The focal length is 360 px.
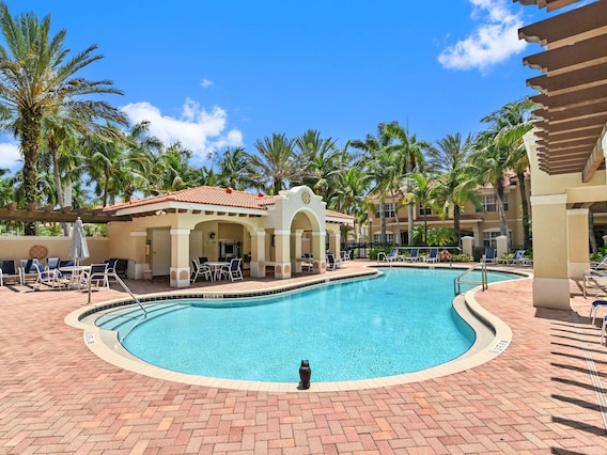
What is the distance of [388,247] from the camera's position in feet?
113

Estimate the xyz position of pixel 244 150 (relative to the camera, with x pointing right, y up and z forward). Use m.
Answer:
(-6.60, 8.61, 39.36)

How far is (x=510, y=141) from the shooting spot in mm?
23788

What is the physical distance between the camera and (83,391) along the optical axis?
185 inches

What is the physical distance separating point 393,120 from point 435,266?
1701 centimetres

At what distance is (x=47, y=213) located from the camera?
625 inches

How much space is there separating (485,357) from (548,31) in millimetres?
4878

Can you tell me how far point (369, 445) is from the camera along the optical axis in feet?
11.4

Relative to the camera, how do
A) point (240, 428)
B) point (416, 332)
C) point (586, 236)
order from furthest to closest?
point (586, 236)
point (416, 332)
point (240, 428)

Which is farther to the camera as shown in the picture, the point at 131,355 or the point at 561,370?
the point at 131,355

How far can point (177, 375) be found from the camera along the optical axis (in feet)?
17.6

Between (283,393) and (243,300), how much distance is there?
29.9 feet

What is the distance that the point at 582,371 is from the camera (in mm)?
5432

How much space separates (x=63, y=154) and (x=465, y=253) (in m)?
32.4

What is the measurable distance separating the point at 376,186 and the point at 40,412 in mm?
30717

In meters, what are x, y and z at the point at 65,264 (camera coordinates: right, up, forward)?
(-11.66, -1.80, 17.17)

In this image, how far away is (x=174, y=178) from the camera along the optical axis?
35.4 metres

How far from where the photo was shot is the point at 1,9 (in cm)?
1570

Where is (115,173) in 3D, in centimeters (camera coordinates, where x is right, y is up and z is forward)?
(-1586, 458, 2971)

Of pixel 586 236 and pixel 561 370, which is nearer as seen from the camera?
pixel 561 370

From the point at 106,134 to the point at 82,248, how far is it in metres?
11.3

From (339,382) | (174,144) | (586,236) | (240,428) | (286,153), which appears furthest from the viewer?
(174,144)

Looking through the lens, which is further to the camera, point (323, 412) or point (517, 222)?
point (517, 222)
